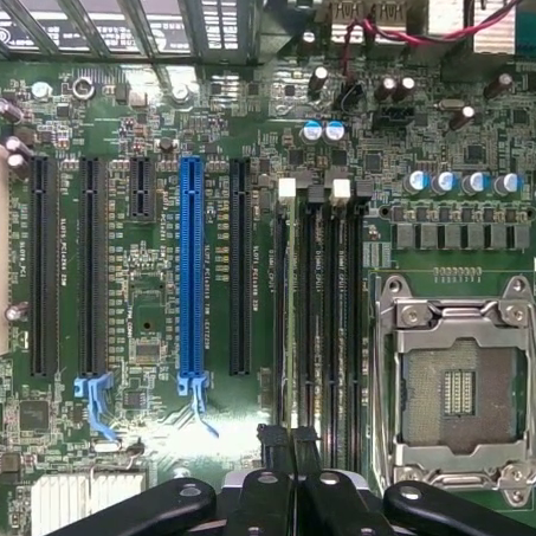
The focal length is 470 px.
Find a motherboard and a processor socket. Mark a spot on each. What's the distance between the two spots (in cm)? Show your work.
Motherboard: pixel (288, 241), depth ≈ 19.9 cm
Processor socket: pixel (462, 419), depth ≈ 20.4 cm
Difference in the image plane ≈ 11.0 cm
Depth difference = 20.4 - 19.9 = 0.5 cm
Distance = sqrt(difference in the image plane^2 + depth difference^2) = sqrt(11.0^2 + 0.5^2) = 11.0 cm
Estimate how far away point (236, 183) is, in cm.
19.9
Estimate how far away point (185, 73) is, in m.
0.201
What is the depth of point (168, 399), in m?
0.200
